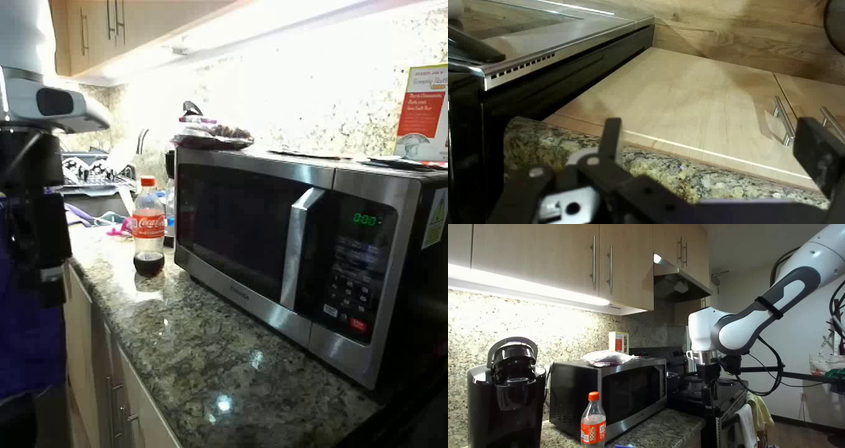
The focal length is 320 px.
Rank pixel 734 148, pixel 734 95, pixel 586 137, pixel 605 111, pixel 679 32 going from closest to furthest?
pixel 586 137
pixel 734 148
pixel 605 111
pixel 734 95
pixel 679 32

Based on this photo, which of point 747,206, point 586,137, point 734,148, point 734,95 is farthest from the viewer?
point 734,95

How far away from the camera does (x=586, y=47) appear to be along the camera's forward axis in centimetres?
55.6

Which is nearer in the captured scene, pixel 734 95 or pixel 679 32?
pixel 734 95

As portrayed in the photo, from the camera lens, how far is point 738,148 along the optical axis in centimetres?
44.4

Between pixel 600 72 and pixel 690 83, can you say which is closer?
pixel 600 72

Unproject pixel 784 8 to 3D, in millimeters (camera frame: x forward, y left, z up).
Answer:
(1006, -441, 330)

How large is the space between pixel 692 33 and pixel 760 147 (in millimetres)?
719

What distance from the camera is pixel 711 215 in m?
0.087

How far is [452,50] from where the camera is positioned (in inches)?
14.64

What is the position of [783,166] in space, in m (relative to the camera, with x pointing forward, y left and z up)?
(0.407, -0.175, -0.069)

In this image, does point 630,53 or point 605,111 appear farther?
point 630,53

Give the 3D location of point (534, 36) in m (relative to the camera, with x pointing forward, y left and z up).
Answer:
(0.513, 0.180, 0.121)

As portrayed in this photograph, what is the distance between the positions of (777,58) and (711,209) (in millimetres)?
1075

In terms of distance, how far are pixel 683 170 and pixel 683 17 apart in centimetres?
84.4

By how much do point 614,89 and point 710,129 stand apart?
0.211 metres

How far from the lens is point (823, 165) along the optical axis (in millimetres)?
135

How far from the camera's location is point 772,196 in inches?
12.91

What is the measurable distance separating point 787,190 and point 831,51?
86.7 centimetres

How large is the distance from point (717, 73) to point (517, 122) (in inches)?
23.71

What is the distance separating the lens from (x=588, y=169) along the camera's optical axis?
11.1 centimetres

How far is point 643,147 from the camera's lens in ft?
1.227

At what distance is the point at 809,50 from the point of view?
1031mm
